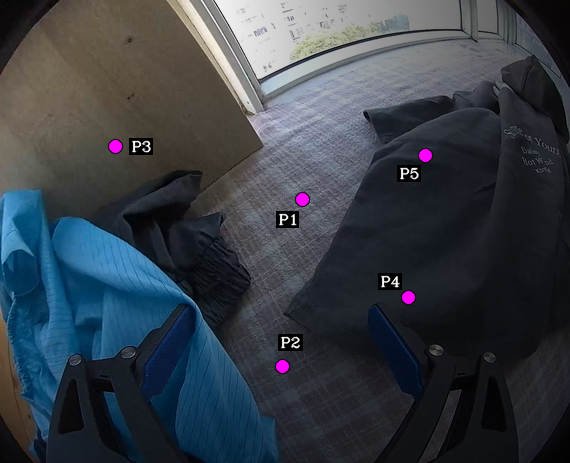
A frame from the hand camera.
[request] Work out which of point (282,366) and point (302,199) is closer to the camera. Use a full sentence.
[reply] When point (282,366) and point (302,199) are compared by distance to the camera, the closer is point (282,366).
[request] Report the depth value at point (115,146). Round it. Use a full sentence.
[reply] From the look of it, point (115,146) is 0.16 meters from the camera.
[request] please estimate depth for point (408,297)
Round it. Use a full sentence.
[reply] The depth at point (408,297) is 0.12 meters.
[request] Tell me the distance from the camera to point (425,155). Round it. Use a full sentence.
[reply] In this image, the depth of point (425,155) is roughly 0.14 meters.
